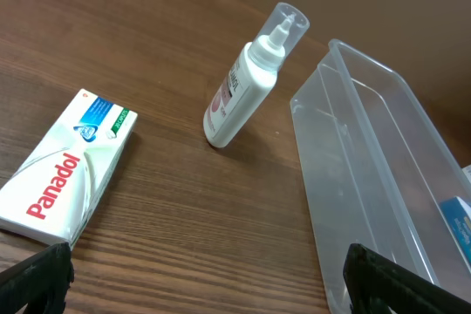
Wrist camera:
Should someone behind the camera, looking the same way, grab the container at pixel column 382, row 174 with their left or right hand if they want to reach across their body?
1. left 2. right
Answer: 1
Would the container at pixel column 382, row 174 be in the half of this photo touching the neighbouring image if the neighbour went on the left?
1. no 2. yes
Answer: 1
